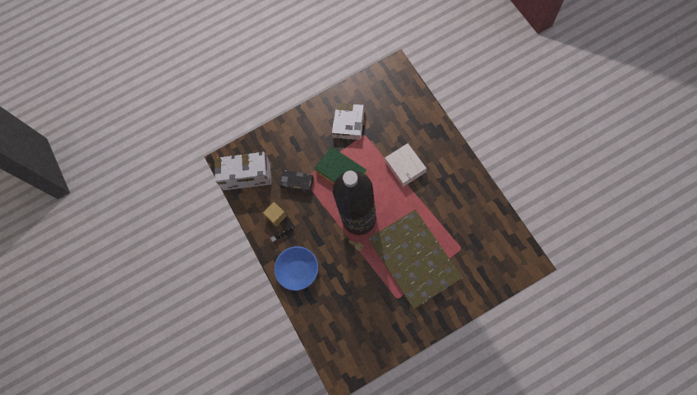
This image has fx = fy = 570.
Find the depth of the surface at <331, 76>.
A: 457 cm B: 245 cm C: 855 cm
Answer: B
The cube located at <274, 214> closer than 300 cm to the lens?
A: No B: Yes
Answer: B
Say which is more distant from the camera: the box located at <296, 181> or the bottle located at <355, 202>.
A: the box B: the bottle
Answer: A
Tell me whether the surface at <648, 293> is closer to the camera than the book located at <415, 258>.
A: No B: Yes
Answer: A
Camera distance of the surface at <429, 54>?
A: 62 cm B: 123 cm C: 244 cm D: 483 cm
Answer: C
